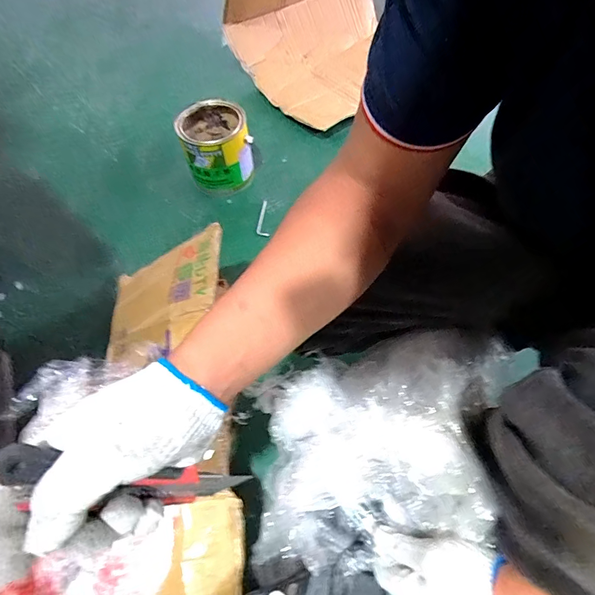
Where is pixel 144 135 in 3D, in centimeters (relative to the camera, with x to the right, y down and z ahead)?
(-43.1, -45.6, 105.4)

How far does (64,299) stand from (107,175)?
0.35m

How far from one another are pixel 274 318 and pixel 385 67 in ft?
0.64

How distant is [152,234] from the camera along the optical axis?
2.880 feet

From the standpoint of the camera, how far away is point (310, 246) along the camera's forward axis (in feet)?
1.02

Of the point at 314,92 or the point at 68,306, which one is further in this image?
the point at 314,92

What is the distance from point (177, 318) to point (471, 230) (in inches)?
16.48

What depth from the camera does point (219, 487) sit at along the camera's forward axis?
305mm

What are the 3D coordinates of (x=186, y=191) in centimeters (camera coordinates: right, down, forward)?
(-27.6, -26.4, 93.0)

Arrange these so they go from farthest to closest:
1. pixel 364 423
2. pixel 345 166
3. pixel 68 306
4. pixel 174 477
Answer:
pixel 68 306, pixel 364 423, pixel 345 166, pixel 174 477

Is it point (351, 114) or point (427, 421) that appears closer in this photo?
point (427, 421)

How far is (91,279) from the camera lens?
824mm

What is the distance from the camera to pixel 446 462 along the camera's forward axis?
0.38 meters

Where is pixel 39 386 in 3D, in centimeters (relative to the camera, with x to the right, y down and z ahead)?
(-24.4, 8.4, 35.3)

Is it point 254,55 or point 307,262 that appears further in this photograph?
point 254,55

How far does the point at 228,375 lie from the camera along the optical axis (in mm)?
277

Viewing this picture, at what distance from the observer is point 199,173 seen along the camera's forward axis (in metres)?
0.87

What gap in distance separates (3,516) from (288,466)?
30.3 cm

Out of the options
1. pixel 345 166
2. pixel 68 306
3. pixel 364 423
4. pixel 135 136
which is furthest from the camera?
pixel 135 136

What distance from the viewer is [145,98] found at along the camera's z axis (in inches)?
44.63

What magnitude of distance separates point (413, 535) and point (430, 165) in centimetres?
39.1

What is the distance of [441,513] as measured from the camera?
414mm

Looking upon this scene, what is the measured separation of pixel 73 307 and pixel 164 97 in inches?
28.30
